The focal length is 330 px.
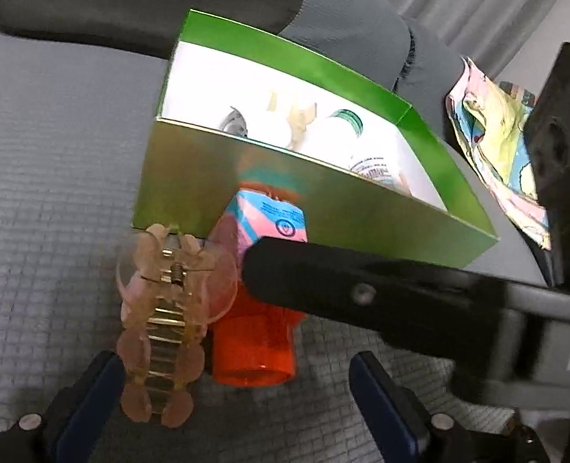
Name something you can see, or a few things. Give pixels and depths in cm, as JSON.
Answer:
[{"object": "green box", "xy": [292, 198], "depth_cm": 15.7}, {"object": "patterned cloth", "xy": [498, 134], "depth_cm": 73.7}, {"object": "red cap", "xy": [261, 318], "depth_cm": 11.5}]

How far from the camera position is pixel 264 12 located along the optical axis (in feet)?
0.939

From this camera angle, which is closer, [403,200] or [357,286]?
[357,286]

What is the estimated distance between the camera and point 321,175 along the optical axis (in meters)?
0.148

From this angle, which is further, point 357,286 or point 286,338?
point 286,338

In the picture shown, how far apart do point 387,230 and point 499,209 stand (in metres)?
0.674

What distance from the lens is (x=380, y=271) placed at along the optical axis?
7.3 cm

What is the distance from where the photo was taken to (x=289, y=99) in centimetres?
28.1

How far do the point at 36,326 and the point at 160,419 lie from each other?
0.065m

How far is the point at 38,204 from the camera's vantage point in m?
0.131

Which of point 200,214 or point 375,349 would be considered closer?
point 200,214

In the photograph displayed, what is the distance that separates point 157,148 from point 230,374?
0.092 meters

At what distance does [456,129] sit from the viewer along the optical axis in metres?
0.660

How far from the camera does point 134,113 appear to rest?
21.0cm

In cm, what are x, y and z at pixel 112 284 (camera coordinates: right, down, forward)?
(-7.7, 2.3, 12.9)

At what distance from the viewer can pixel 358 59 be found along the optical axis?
543 millimetres

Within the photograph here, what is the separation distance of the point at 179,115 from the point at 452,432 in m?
0.250

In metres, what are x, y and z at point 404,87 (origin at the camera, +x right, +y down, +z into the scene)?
(0.260, -0.308, 0.610)
